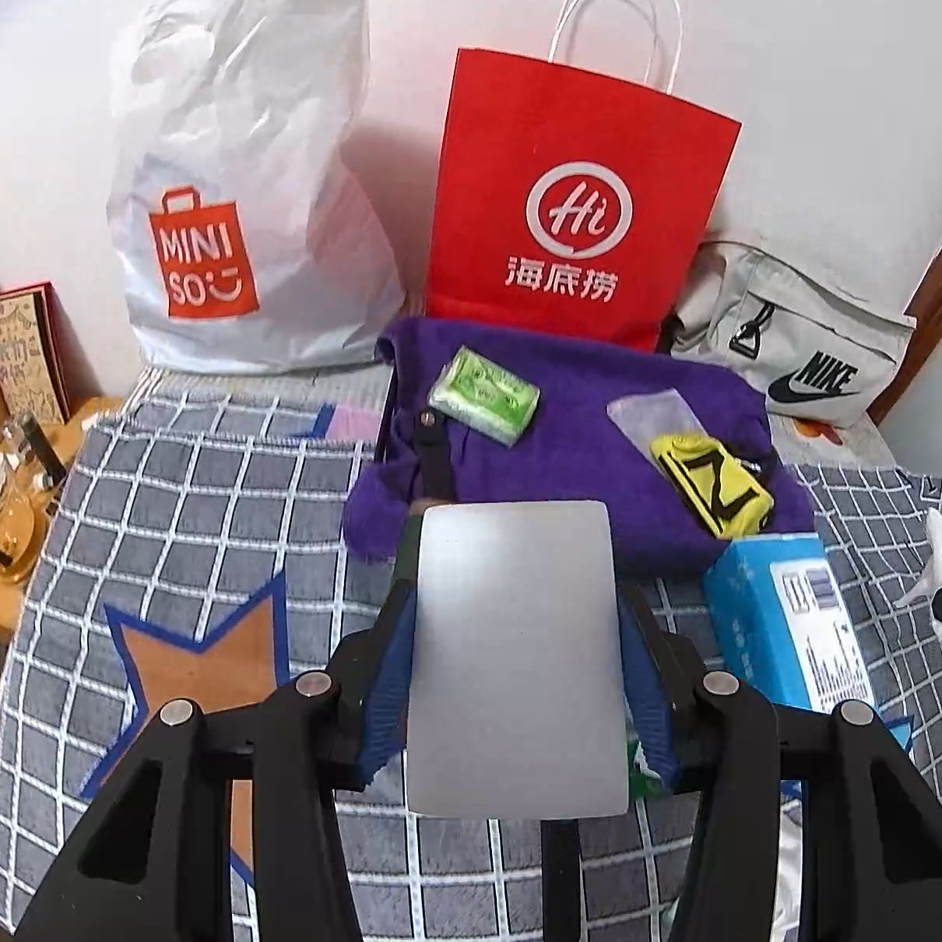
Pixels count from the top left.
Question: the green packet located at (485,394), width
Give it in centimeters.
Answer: I'd estimate 8.0 centimeters.

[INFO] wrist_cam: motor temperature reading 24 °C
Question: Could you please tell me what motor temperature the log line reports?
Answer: 24 °C

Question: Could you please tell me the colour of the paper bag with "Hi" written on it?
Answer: The paper bag with "Hi" on it is red.

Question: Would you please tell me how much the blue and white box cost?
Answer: I can't tell its price.

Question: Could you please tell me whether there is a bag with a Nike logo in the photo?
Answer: Yes, there is a bag with a Nike logo on the right.

